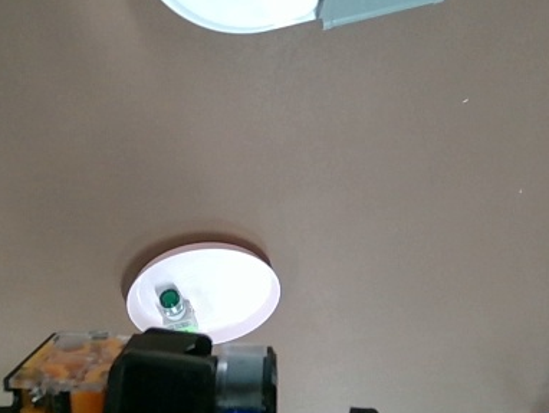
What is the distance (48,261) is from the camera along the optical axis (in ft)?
1.93

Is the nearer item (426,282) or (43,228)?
(43,228)

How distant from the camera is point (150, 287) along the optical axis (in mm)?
630

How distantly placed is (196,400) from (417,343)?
2.554 ft

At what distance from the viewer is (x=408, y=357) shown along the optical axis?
34.50 inches

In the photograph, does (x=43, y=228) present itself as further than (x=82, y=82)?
Yes

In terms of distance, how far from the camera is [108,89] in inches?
18.40

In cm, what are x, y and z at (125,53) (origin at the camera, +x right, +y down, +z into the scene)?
(-12.2, -12.4, 44.9)

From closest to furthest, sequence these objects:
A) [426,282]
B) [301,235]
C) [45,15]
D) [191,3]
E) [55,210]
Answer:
1. [191,3]
2. [45,15]
3. [55,210]
4. [301,235]
5. [426,282]

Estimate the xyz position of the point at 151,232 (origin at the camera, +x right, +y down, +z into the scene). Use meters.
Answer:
(-0.132, 0.028, 0.588)

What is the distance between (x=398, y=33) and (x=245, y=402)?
0.42 metres

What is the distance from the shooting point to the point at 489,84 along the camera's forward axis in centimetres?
54.7

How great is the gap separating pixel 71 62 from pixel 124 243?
0.22m

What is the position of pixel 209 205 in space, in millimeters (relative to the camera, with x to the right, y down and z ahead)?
(-69, -1, 579)

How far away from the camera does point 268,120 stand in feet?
1.71

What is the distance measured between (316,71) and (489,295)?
464 mm

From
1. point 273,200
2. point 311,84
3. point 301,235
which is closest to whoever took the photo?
point 311,84

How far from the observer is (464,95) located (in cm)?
55.0

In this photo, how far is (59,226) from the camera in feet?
1.83

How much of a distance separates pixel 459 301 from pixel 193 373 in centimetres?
72.5

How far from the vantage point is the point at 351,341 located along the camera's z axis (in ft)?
2.68

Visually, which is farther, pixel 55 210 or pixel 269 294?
pixel 269 294

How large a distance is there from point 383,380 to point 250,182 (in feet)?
1.65
